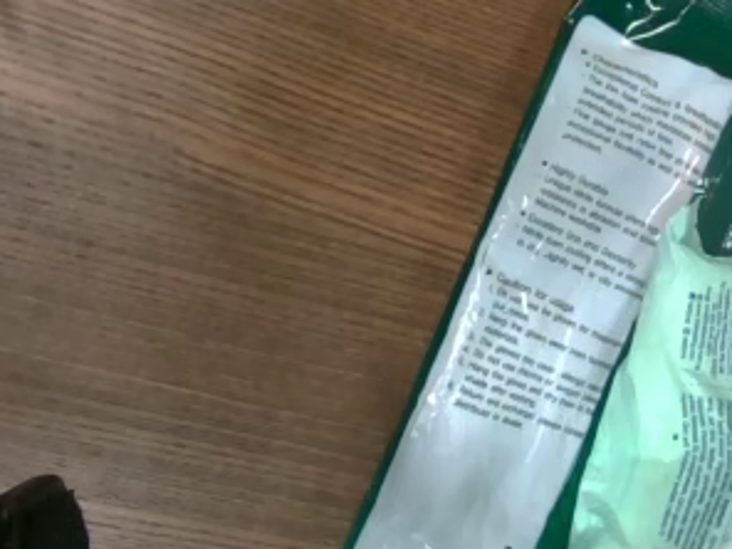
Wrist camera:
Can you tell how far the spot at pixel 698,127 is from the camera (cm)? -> around 21.4 cm
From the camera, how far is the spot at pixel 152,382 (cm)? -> around 23.4 cm
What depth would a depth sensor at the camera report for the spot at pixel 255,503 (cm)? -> around 23.6 cm
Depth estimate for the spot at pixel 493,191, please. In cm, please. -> around 23.1 cm
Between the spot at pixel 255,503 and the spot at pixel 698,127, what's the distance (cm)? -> around 16.4 cm
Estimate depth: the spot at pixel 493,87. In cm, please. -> around 22.9 cm
